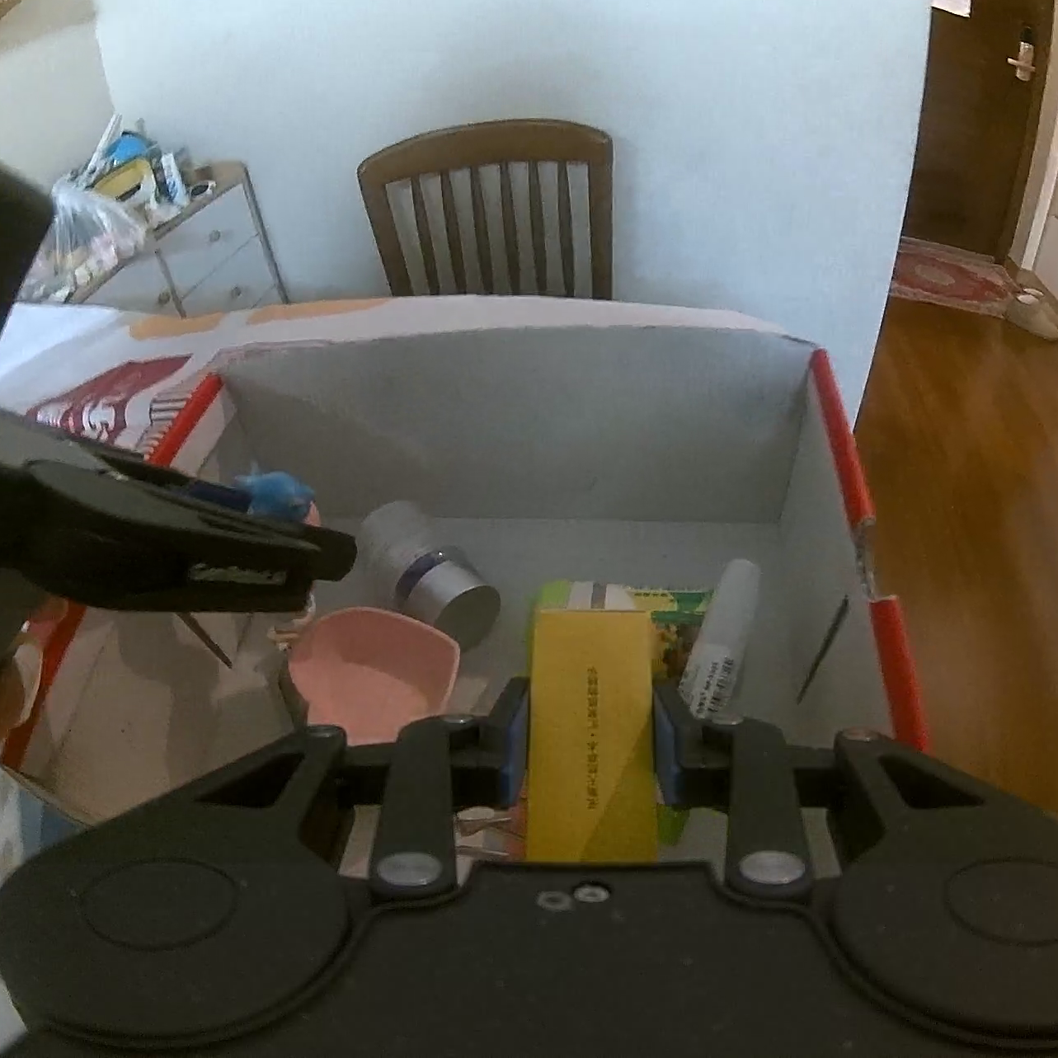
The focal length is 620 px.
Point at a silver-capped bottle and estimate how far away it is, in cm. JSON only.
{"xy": [434, 572], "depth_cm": 25.1}
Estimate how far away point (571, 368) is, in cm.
25.1
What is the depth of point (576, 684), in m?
0.132
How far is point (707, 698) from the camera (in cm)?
19.9
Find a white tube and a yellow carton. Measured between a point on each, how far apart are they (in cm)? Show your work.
White tube: at (726, 630), depth ≈ 20.5 cm
Yellow carton: at (592, 729), depth ≈ 12.6 cm
Difference in the image plane ≈ 4.7 cm
Depth difference = 20.5 − 12.6 = 7.9 cm
Total distance = √(difference in the image plane² + depth difference²) = √(4.7² + 7.9²) = 9.2 cm
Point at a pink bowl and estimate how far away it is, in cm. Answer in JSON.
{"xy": [372, 671], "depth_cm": 23.7}
